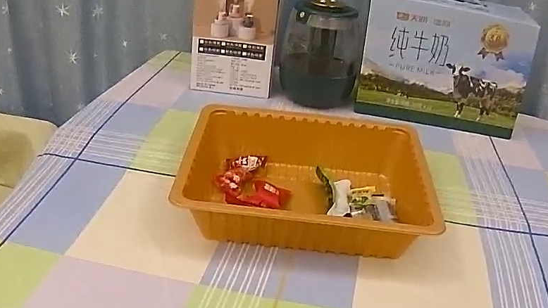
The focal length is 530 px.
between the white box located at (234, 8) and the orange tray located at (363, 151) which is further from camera That's the white box.
